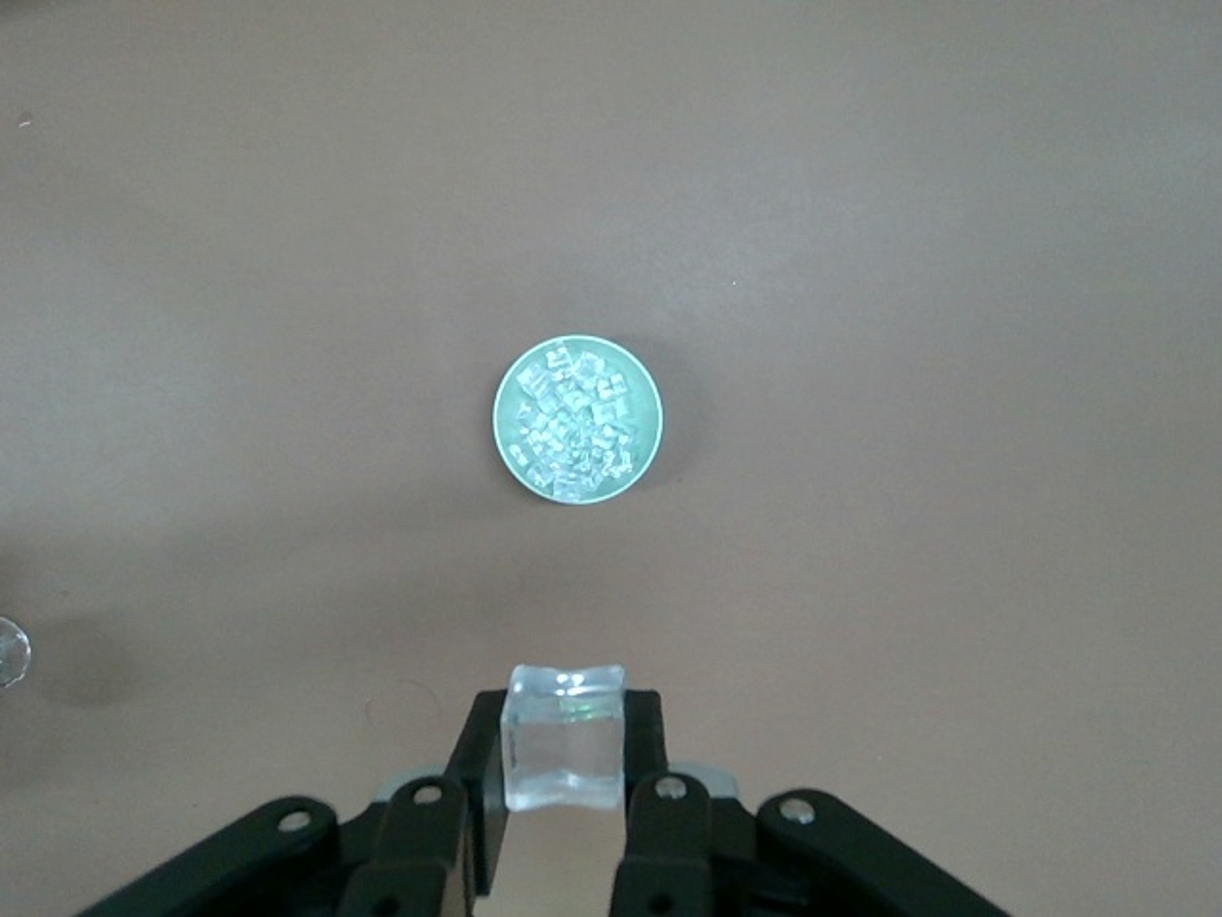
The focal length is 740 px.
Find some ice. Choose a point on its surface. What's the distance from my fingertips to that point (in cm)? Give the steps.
Where the fingertips would meet: pixel (566, 730), depth ≈ 16.4 cm
Ice: pixel (562, 717), depth ≈ 14.3 cm
Ahead = object depth − fingertip depth = 14.3 − 16.4 = -2.1 cm
Right of the fingertips ≈ 0.1 cm
Down from the fingertips ≈ -1.0 cm
Distance = √(ahead² + right² + down²) = √((-2.1)² + 0.1² + (-1.0)²) = 2.3 cm
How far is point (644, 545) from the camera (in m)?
0.653
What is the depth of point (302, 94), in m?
0.595
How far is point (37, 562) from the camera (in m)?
0.648
